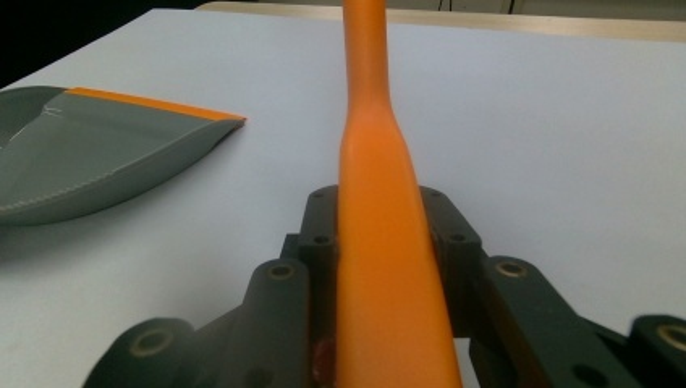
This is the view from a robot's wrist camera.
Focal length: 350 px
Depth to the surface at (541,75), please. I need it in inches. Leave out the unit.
10.3
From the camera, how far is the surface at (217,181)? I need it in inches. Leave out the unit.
8.3
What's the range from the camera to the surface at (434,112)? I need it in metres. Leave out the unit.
0.240
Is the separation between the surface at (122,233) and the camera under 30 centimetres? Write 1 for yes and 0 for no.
1
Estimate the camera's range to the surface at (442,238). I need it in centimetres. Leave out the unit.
7.7
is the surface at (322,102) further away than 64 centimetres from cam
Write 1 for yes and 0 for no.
0
